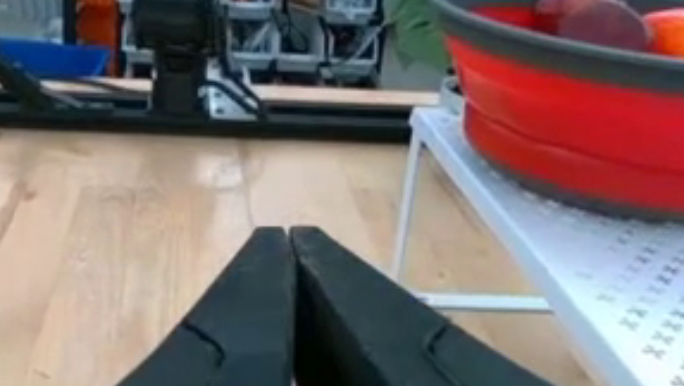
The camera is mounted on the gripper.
true distance point (x=41, y=94) to point (x=523, y=175): 53 centimeters
point (x=392, y=241) vs point (x=44, y=272) farther: point (x=392, y=241)
depth of point (x=442, y=55): 65 centimeters
